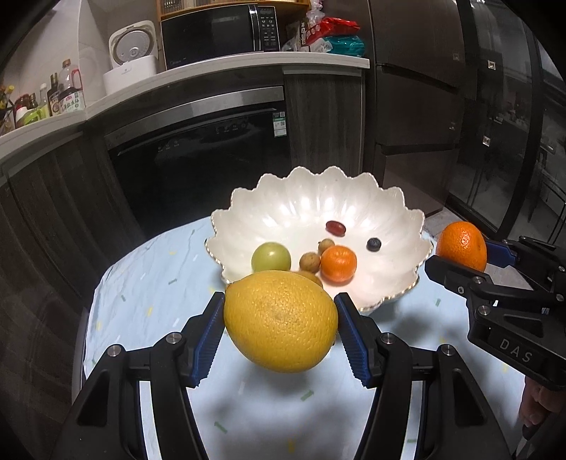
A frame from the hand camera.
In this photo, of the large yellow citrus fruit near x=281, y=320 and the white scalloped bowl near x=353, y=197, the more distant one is the white scalloped bowl.
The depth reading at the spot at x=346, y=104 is 26.1 inches.
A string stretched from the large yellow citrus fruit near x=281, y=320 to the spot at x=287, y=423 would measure 5.9 inches.
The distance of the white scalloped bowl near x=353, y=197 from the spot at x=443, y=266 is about 10.0 inches.
